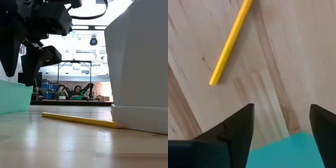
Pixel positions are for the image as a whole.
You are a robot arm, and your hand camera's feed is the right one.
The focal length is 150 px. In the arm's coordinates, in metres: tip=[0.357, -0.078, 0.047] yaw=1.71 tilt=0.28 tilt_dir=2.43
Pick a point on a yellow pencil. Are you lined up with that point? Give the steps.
Yellow pencil: pixel (231, 42)
Spot straight below the gripper: (269, 93)
Gap right in the image ≈ -0.038 m
Gap up in the image ≈ 0.054 m
Image right, in the arm's axes = (cos(yaw), sin(yaw)) = (cos(1.71), sin(1.71)) = (-0.139, 0.990)
Image up, in the arm's axes = (-sin(yaw), cos(yaw)) = (-0.990, -0.139)
Move = gap right × image right + gap up × image up = -0.038 × (-0.139, 0.990) + 0.054 × (-0.990, -0.139) = (-0.048, -0.045) m
Target = tip + move = (0.357, -0.078) + (-0.048, -0.045) = (0.309, -0.123) m
Length of the move = √((-0.048)² + (-0.045)²) = 0.066 m
Lined up (within 0.02 m)? 0.066 ≥ 0.02, so no
